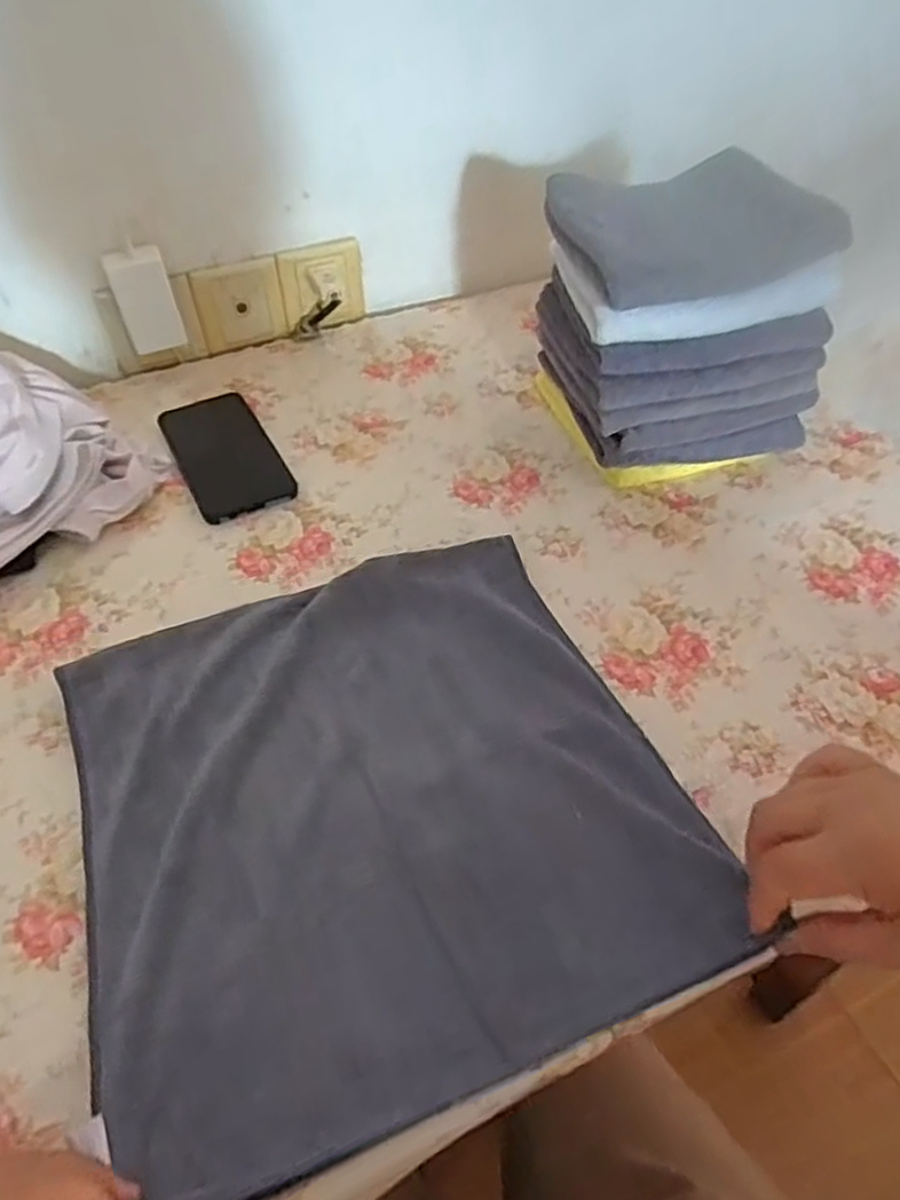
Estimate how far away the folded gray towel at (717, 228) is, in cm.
56.9
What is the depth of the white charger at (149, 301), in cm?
70.2
